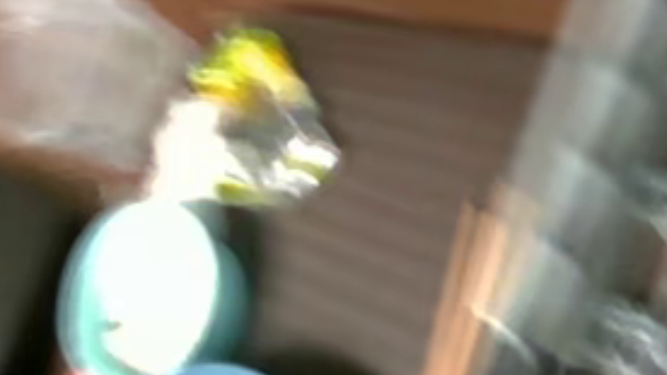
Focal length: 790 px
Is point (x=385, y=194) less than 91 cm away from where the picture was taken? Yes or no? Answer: Yes
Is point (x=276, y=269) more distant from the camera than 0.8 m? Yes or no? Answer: No
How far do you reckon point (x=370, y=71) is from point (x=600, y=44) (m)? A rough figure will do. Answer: 0.20 m
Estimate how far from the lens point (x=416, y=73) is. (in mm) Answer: 475 mm
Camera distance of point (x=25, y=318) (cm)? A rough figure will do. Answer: 61 cm
